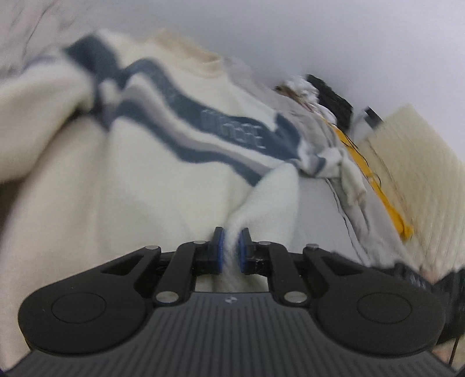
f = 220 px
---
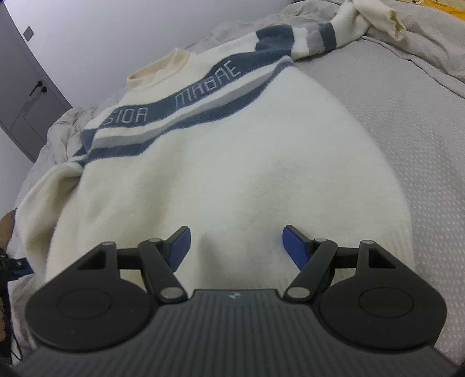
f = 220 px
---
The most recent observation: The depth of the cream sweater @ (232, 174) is 21 centimeters.
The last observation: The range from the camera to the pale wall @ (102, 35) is 85 centimeters.
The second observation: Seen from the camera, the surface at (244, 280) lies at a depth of 13 centimeters.
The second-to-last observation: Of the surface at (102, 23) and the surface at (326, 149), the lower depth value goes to the surface at (102, 23).
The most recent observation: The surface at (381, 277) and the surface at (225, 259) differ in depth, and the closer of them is the surface at (381, 277).
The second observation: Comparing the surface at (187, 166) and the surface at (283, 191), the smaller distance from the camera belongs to the surface at (283, 191).
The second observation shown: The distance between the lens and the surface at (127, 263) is 8 centimeters.
